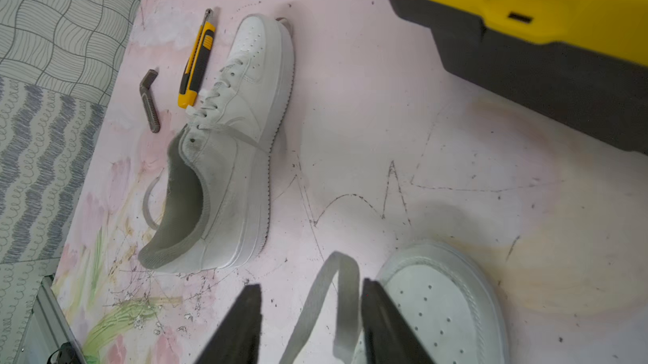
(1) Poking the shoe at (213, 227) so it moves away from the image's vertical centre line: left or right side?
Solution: Right.
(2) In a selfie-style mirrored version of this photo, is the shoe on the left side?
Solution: No.
